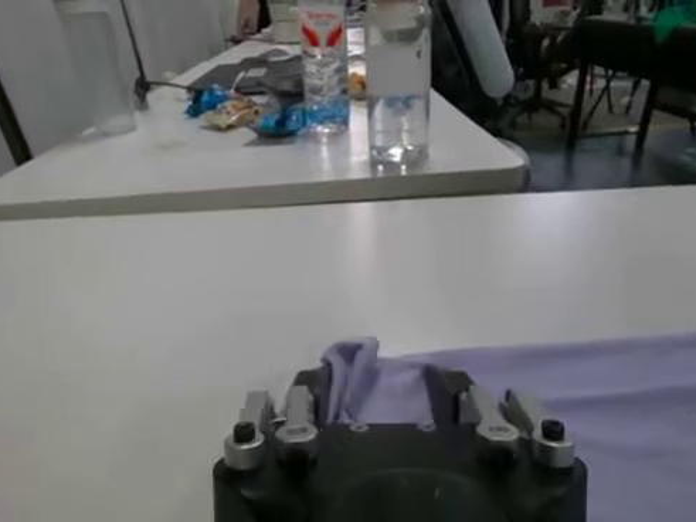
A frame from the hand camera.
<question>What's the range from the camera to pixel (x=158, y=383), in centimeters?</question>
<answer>Looks like 23.6 cm.</answer>
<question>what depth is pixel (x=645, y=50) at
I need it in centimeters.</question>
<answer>Approximately 195.2 cm.</answer>
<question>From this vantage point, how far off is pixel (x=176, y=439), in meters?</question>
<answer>0.205 m, roughly.</answer>
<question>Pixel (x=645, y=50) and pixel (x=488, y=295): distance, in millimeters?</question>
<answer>It's about 2250 mm.</answer>
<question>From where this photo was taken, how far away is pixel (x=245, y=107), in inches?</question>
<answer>The depth is 27.5 in.</answer>
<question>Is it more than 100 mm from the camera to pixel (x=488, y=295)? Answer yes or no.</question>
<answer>yes</answer>
